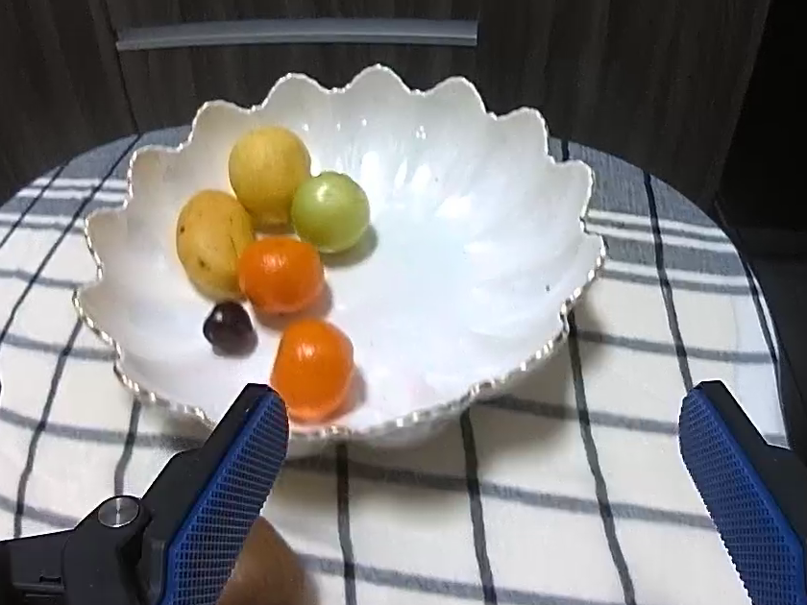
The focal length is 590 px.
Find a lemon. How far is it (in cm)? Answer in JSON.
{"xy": [268, 162], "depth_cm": 34.3}
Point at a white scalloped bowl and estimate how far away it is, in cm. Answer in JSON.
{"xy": [476, 257], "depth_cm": 36.0}
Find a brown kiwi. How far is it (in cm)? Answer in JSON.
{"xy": [262, 592], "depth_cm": 17.4}
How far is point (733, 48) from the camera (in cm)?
79.3
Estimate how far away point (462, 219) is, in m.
0.381
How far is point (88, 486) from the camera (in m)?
0.230
